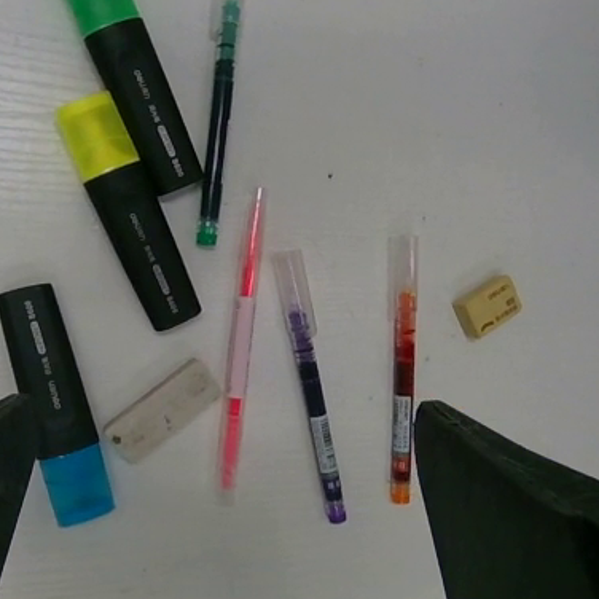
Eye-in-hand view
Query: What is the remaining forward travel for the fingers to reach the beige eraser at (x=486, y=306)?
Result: The forward distance from the fingertips along the approach axis to the beige eraser at (x=486, y=306) is 0.142 m.
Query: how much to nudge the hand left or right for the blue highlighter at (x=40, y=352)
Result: I need to move sideways to line up with the blue highlighter at (x=40, y=352), and the move is 0.081 m to the left.
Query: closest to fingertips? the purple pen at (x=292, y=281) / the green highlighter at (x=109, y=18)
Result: For the purple pen versus the green highlighter at (x=109, y=18), the item nearer the tool tip is the purple pen.
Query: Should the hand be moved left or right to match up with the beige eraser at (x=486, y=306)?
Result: Compared with the jaws, the beige eraser at (x=486, y=306) is off to the right.
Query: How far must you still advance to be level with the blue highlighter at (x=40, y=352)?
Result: The axial distance from the jaws to the blue highlighter at (x=40, y=352) is 0.079 m.
